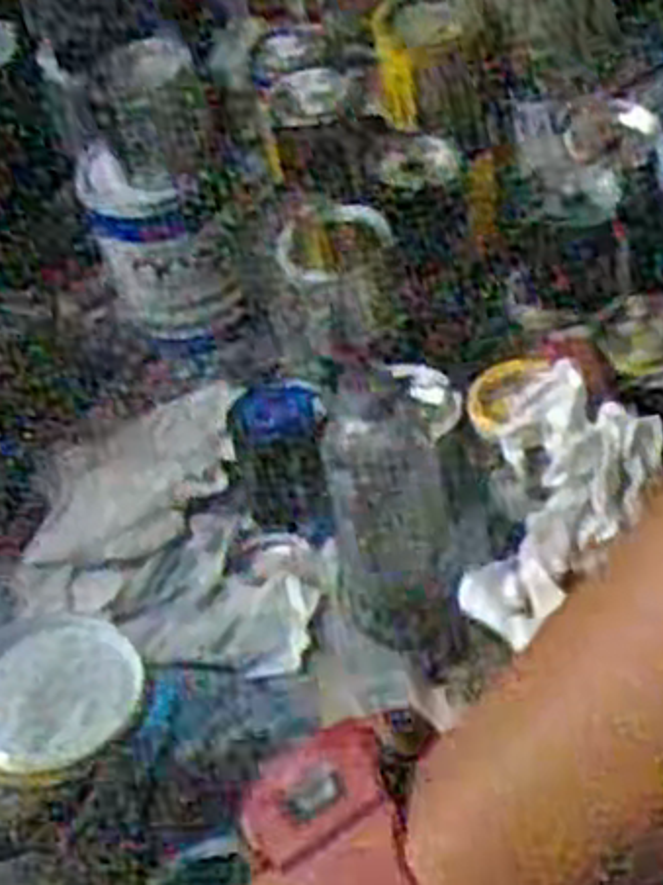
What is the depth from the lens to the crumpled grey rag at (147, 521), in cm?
98.3
